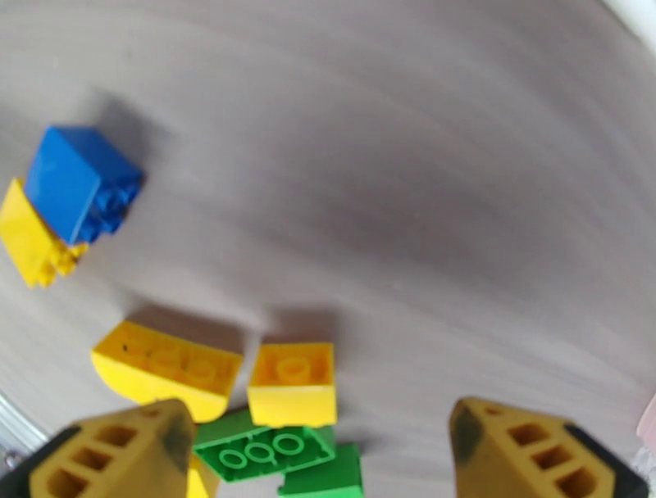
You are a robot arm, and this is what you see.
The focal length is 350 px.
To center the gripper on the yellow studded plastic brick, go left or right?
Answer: left
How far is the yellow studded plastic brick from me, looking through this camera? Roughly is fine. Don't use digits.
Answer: twelve centimetres
